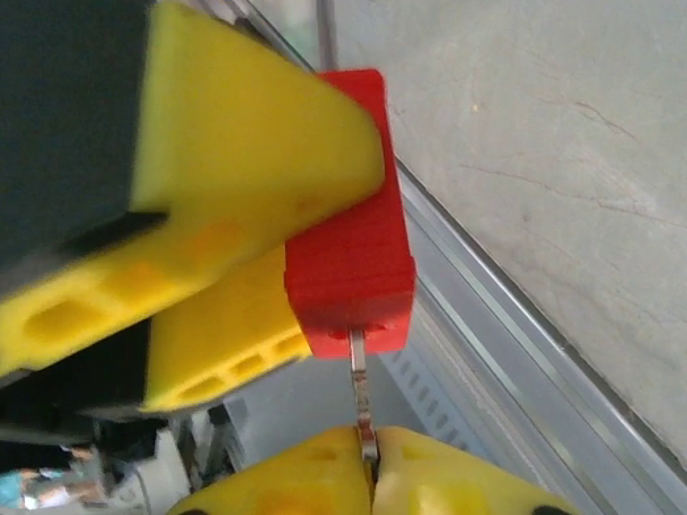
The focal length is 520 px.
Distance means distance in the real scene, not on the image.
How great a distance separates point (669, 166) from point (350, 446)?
0.596 ft

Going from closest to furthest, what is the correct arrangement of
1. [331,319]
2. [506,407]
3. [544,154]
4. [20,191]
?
[20,191]
[331,319]
[544,154]
[506,407]

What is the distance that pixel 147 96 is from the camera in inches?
2.69

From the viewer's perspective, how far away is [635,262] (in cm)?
21.3

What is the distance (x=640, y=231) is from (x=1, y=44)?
219 millimetres

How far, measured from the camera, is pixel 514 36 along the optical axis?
0.801 feet

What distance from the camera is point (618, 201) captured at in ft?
0.705

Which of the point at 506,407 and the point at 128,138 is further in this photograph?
the point at 506,407

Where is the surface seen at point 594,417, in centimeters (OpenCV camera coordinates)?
(12.0, 7.6, 24.1)

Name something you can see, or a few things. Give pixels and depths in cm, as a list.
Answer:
- key (361, 388): 9.2 cm

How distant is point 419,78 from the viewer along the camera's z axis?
0.996 ft

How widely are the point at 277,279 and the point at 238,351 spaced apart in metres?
0.018

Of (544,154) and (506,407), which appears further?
(506,407)

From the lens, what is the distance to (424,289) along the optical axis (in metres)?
0.331

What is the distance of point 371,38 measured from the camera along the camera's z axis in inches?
13.16

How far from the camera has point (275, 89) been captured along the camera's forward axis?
0.251 feet

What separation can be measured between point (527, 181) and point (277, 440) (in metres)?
0.445

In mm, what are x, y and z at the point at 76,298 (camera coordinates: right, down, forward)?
(-37, 6, 73)
